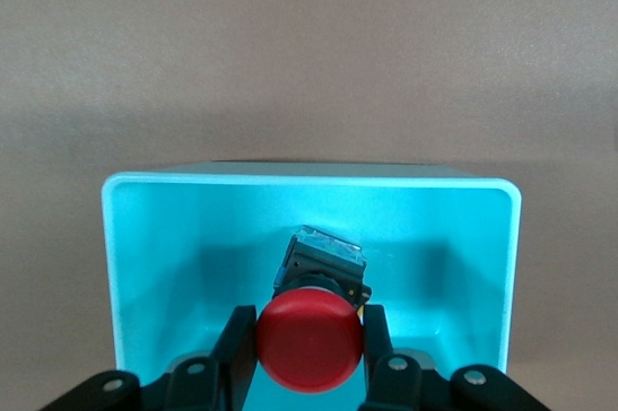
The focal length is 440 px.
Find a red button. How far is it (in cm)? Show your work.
Position in the image: (309, 334)
Edges: (309, 288), (309, 392)
Span in the image = 392 - 288 = 104 px
Actual span ≈ 3.5 cm
Depth = focal length · actual span / span in the image = 440 · 3.5 / 104 = 14.8 cm
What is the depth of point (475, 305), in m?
0.18
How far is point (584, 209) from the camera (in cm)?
22.0
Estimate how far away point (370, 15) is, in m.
0.21
